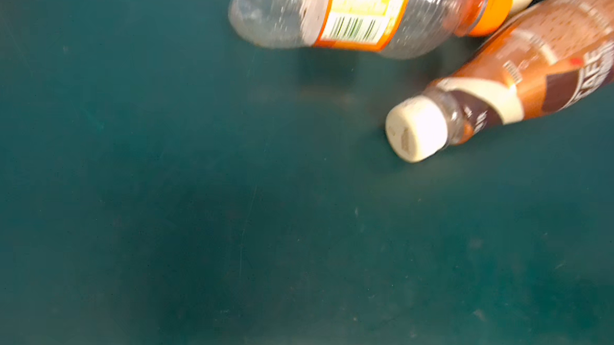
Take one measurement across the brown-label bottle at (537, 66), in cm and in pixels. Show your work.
Real size: about 5.5 cm
Edge pixels: (511, 18), (561, 109)
Apparent size = sqrt((561 - 511)^2 + (109 - 18)^2) = 104 px
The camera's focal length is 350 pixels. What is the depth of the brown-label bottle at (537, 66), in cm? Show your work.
Depth = focal length * real size / apparent size = 350 * 5.5 / 104 = 18.5 cm
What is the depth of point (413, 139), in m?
0.190
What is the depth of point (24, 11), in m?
0.201
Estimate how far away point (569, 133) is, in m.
0.237
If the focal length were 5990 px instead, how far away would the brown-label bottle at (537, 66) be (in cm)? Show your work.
Depth = focal length * real size / apparent size = 5990 * 5.5 / 104 = 316.8 cm
